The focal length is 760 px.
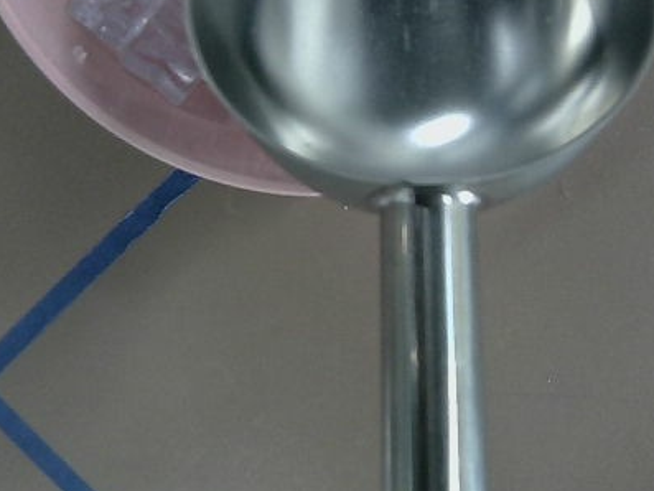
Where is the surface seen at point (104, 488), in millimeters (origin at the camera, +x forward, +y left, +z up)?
(330, 93, -102)

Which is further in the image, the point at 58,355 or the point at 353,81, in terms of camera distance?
the point at 58,355

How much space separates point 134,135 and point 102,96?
0.018 metres

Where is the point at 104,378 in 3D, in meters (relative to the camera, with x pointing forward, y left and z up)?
(0.323, 0.092, -0.055)

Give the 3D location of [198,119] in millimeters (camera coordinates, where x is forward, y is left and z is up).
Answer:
(247, 41, 41)

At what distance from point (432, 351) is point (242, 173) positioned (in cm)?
11.3

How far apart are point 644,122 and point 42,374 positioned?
265 millimetres

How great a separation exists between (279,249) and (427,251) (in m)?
0.198

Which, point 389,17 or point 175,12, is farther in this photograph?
point 175,12

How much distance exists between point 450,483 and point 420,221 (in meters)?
0.038

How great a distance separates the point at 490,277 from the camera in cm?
30.5

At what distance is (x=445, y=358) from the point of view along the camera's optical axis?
0.111m

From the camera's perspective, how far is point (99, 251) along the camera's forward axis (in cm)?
31.5

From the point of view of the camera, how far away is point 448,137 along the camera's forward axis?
12.5 cm

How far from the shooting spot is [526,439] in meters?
0.313

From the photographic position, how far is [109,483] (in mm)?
330

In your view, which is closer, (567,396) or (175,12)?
(175,12)

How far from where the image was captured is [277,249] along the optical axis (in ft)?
1.016

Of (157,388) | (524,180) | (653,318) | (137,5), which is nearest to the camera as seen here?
(524,180)

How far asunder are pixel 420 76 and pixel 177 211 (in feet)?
0.650

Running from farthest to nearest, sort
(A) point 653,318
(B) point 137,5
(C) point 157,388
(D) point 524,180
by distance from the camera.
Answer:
(C) point 157,388 > (A) point 653,318 > (B) point 137,5 > (D) point 524,180

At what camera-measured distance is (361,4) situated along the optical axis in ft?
0.433

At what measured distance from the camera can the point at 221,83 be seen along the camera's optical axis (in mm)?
136
